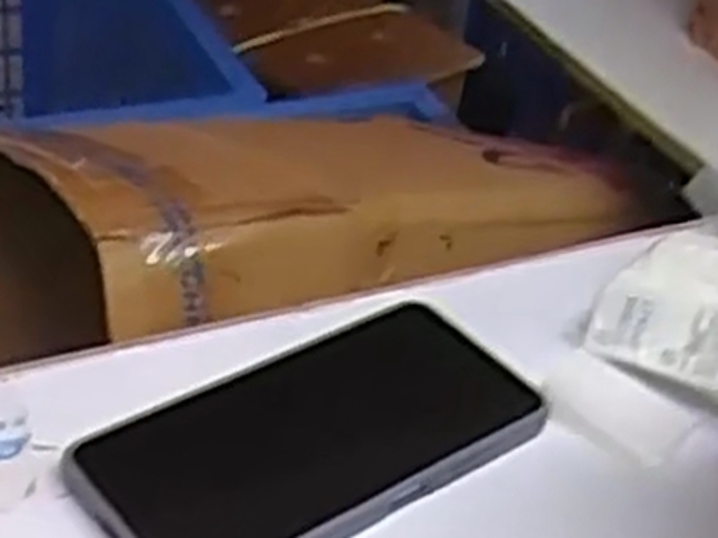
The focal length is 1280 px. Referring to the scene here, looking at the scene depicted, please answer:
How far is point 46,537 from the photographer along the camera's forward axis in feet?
1.33

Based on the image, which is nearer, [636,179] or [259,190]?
[259,190]

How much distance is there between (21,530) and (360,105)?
2.800 ft

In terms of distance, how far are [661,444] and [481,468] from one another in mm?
72

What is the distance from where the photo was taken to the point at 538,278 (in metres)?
0.55

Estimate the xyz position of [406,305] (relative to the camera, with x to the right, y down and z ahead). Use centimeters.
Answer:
(1.9, 1.4, 51.3)

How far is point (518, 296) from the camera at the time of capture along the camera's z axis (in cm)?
54.6

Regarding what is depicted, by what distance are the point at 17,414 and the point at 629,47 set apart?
0.66 meters

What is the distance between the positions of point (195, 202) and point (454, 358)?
1.124 feet

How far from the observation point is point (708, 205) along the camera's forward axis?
59.0 centimetres

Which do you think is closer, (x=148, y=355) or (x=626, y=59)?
(x=148, y=355)

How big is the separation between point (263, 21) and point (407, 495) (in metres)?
1.11

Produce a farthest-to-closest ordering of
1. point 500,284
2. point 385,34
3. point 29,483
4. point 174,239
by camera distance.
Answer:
point 385,34, point 174,239, point 500,284, point 29,483

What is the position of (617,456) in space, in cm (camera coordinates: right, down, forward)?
(9.4, 6.8, 47.5)

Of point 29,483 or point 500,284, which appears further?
point 500,284

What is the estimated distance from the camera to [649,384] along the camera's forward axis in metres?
0.50

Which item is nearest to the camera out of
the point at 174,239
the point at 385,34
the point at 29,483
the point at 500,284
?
the point at 29,483

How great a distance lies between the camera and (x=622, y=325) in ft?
1.68

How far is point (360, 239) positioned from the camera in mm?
784

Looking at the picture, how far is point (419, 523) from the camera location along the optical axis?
437 millimetres

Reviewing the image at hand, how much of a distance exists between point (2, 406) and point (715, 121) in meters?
0.61

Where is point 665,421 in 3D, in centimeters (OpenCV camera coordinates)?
(11.4, 5.7, 48.6)

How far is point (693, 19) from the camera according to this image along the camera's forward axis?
96.9 cm
